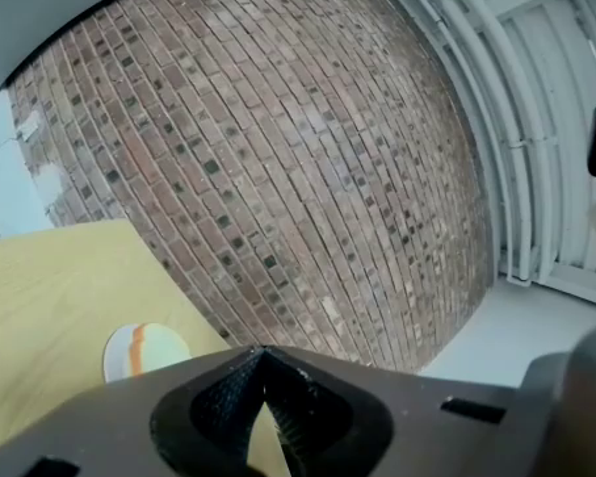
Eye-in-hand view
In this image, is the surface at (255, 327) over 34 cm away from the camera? Yes
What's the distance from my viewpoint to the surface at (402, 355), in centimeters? The range from the camera to the surface at (402, 355) is 107.9 cm.
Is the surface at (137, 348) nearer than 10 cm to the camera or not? No
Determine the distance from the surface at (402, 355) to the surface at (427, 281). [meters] Going straight from the surface at (402, 355) to the surface at (427, 281) covers 0.480 m.
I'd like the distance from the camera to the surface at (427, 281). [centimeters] From the viewpoint of this photo, the surface at (427, 281) is 103.7 cm away.
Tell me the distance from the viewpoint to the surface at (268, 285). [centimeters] Looking through the camera, the surface at (268, 285) is about 71.6 cm away.
